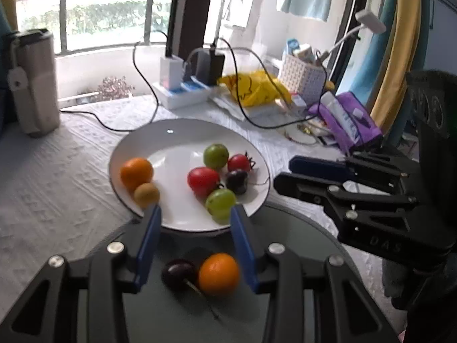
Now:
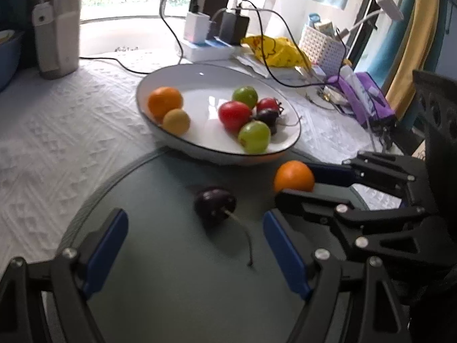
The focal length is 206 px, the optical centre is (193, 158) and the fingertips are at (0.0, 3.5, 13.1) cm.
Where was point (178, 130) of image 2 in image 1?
[147, 203]
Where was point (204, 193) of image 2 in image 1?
[169, 268]
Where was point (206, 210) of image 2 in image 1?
[172, 281]
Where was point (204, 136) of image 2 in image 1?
[174, 205]
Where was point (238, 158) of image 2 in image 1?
[199, 234]
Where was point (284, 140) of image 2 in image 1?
[253, 199]
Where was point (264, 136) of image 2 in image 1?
[228, 204]
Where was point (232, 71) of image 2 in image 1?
[204, 124]
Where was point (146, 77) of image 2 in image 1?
[120, 140]
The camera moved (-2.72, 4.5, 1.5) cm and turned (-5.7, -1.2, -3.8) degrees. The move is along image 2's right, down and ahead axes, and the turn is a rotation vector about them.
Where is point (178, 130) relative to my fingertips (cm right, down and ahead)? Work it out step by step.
Same point in image 1: (147, 203)
Lens distortion: small
With the camera's turn undone = (147, 203) rotated by (5.7, 1.2, 3.8) degrees = (150, 179)
Disparity in y = 179 - 130 = 49 px
Pixels from centre = 179 - 158 = 21 px
Depth = (focal length · move down - pixels from centre · move ahead) / disparity = (206 · 4.5 - 21 · 1.5) / 49 = (927 - 31.5) / 49 = 895.5 / 49 = 18.3 cm
Right of the camera = (x - centre x) · depth / focal length = (178 - 193) · 18.3 / 206 = -1.3 cm
Down from the camera = (y - centre y) · depth / focal length = (130 - 158) · 18.3 / 206 = -2.5 cm
From the fingertips = (right, down, depth) - fingertips = (-1.3, -2.5, 18.3) - (0.0, 3.5, 13.1) = (-1.3, -6.0, 5.2) cm
Would the fingertips close on that exact spot? no
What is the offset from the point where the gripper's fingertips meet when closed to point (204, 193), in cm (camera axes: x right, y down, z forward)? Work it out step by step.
Same point in image 1: (169, 268)
Lens distortion: too large to triangulate
Estimated depth ≈ 13.1 cm
Right of the camera = (x - centre x) · depth / focal length = (204 - 193) · 13.1 / 206 = 0.7 cm
Down from the camera = (y - centre y) · depth / focal length = (193 - 158) · 13.1 / 206 = 2.2 cm
From the fingertips = (right, down, depth) - fingertips = (0.7, 2.2, 13.1) - (0.0, 3.5, 13.1) = (0.7, -1.3, 0.0) cm
Would the fingertips close on that exact spot? maybe
